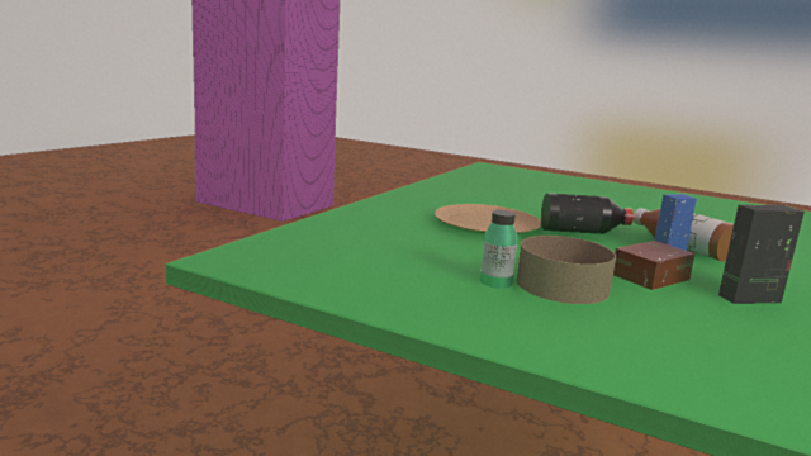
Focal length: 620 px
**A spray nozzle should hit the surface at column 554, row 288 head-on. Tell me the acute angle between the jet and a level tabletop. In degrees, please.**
0°

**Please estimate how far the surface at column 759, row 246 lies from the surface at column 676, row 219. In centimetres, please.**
18.7 centimetres

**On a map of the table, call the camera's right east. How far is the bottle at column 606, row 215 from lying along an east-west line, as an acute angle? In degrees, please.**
0°

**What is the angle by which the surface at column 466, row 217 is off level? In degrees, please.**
1°

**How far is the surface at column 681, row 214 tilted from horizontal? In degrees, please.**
90°

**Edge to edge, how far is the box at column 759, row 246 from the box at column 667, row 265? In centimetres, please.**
5.3 centimetres

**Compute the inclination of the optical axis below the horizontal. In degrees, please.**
16°

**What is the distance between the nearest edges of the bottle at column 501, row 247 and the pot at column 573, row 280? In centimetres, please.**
0.7 centimetres

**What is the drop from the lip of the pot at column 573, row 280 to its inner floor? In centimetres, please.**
4.9 centimetres

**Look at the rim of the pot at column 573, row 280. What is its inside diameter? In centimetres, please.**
11.8 centimetres

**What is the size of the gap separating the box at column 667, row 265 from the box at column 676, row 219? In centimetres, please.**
6.5 centimetres

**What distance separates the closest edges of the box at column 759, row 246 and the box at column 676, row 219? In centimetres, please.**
15.6 centimetres

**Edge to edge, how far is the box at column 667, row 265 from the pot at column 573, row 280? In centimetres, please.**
4.3 centimetres

